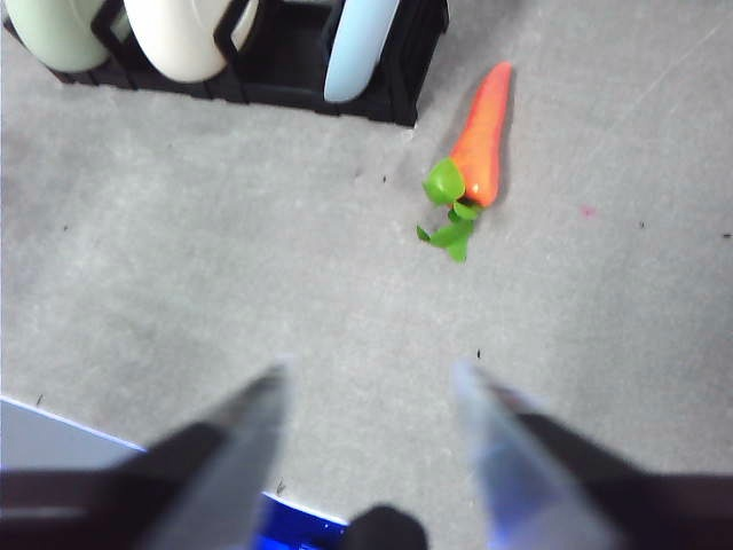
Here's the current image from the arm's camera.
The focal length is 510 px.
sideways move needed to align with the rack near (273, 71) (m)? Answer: Left by 0.094 m.
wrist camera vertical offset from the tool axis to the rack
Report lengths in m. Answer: Up by 0.073 m.
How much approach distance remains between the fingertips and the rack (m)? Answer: Approximately 0.399 m.
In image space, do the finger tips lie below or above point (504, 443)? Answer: Above.
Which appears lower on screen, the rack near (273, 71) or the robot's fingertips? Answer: The robot's fingertips.
